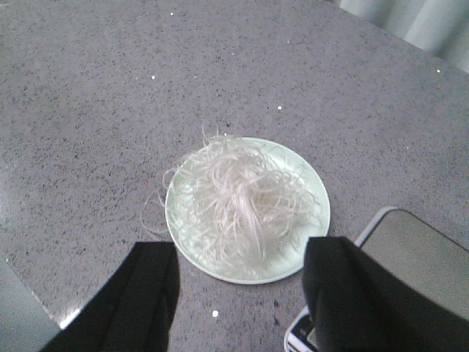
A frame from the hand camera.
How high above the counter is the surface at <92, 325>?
0.300 meters.
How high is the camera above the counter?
0.380 meters.
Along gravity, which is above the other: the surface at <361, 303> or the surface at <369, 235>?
The surface at <361, 303>.
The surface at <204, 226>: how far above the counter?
0.024 meters.
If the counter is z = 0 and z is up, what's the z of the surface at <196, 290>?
0.000 meters.
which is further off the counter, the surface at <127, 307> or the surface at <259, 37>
The surface at <127, 307>.
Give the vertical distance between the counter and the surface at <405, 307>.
0.302 meters.
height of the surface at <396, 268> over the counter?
0.037 meters.
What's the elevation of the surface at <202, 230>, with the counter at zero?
0.018 meters.
